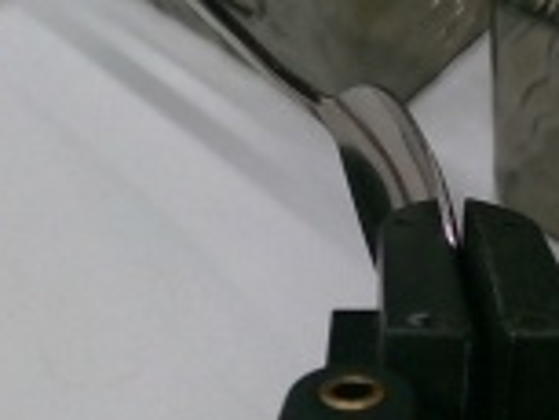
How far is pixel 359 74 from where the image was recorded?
0.224m

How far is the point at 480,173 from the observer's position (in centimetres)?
22.7

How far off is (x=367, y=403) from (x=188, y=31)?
0.238m

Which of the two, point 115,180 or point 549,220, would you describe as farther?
point 115,180

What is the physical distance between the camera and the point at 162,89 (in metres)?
0.274

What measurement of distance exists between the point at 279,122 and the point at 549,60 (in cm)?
10.9

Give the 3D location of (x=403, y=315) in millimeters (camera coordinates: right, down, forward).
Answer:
(12, 10, 78)

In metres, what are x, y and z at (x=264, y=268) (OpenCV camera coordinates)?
(-0.003, 0.016, 0.223)

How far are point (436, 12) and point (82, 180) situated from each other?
0.121 metres

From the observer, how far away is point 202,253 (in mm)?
231

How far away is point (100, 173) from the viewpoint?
0.258 metres

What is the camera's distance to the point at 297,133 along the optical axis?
9.79 inches

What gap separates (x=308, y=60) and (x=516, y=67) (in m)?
0.078

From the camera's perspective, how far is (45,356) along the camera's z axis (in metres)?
0.223

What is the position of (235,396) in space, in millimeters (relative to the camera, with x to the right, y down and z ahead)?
(-10, 47, 203)

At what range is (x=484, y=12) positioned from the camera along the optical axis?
248 mm

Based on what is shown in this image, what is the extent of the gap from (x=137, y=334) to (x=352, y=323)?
0.140 m

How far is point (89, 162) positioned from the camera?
262mm

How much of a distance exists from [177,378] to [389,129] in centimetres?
9.7
